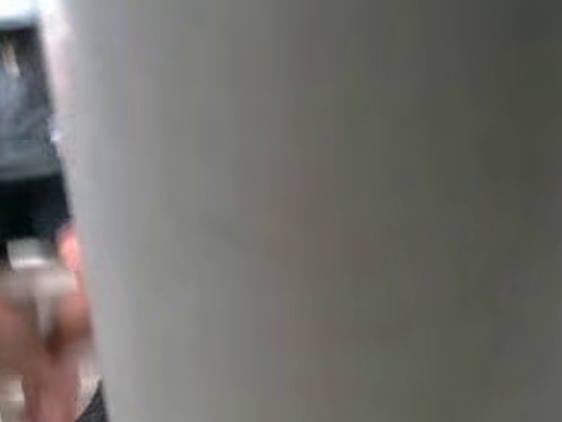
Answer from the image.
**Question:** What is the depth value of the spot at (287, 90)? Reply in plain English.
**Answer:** The spot at (287, 90) appears at a camera distance of 3.6 centimeters.

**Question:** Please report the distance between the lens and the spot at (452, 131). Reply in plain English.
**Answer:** The spot at (452, 131) has a depth from the camera of 3.5 centimeters.

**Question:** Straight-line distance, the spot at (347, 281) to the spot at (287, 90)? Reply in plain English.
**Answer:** The Euclidean distance from the spot at (347, 281) to the spot at (287, 90) measures 1.2 centimeters.

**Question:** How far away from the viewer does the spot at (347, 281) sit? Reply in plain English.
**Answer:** Judging by eye, the spot at (347, 281) is 3.9 centimeters from the camera.

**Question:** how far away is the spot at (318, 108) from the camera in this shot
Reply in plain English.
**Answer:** Relative to the camera, the spot at (318, 108) sits at a depth of 3.6 centimeters.

